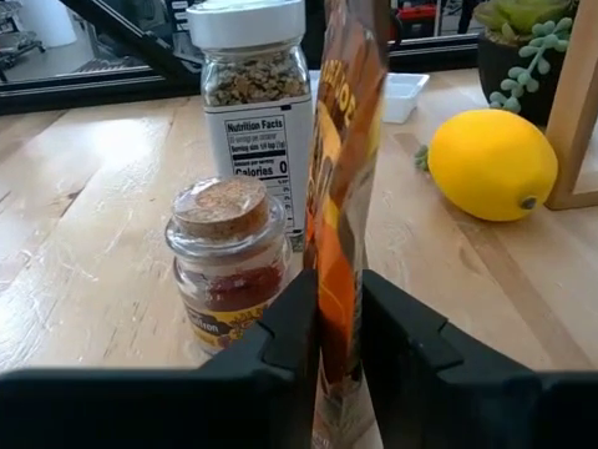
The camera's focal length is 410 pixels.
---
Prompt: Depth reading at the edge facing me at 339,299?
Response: Around 8.5 centimetres.

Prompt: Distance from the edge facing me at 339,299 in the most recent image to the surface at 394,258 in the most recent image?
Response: Looks like 10.5 centimetres.

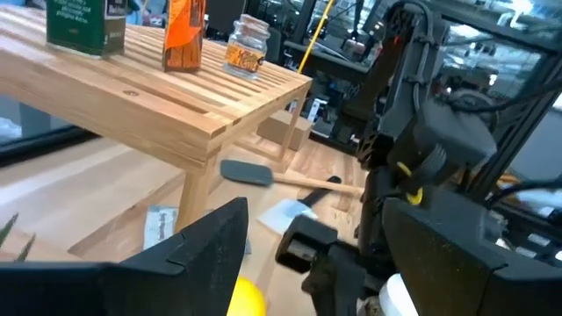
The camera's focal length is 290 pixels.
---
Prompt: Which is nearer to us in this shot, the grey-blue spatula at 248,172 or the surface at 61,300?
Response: the surface at 61,300

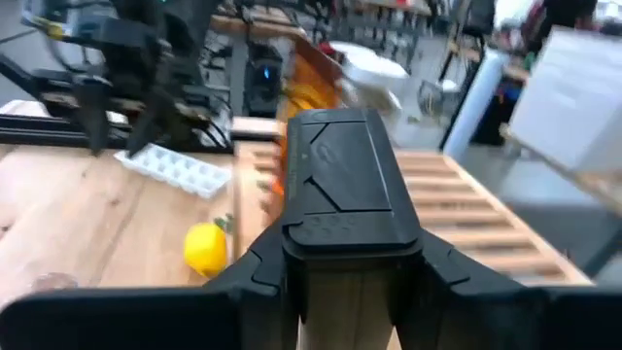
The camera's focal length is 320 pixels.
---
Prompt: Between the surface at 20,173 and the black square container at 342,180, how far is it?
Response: Just about 60.0 centimetres.

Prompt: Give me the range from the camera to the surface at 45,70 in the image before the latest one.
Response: It's 15.4 centimetres away.

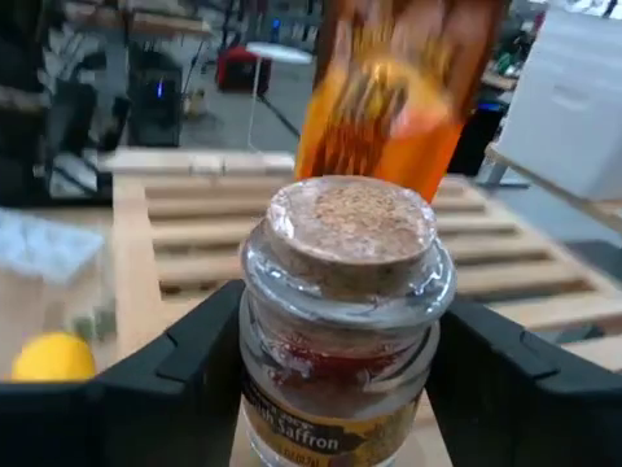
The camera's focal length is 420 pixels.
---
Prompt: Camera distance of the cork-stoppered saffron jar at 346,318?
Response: I'd say 6.4 centimetres.

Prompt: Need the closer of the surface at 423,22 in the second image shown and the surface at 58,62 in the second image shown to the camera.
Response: Looks like the surface at 58,62 in the second image shown.

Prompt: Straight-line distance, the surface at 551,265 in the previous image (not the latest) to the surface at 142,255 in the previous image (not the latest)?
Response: They're about 42.0 centimetres apart.

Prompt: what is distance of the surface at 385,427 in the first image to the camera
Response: It's roughly 8.1 centimetres from the lens.

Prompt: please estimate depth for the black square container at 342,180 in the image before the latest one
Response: That's 8.4 centimetres.

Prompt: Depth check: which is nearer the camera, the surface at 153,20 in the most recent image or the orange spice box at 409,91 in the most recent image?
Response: The orange spice box at 409,91 in the most recent image, by the look of it.

